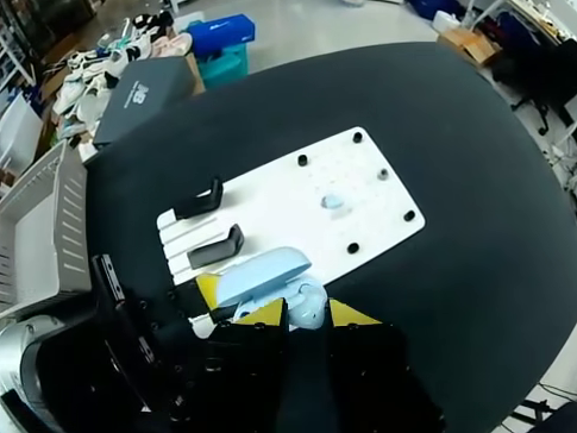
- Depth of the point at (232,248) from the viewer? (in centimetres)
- 25.2 cm from the camera.
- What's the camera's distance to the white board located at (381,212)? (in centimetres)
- Roughly 27.9 cm.
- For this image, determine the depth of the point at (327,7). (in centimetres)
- It's roughly 169.2 cm from the lens.
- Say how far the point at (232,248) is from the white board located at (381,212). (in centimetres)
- ~17.2 cm
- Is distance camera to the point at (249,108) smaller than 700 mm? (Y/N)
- Y
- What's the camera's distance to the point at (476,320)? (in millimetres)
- Somewhere near 236 mm.
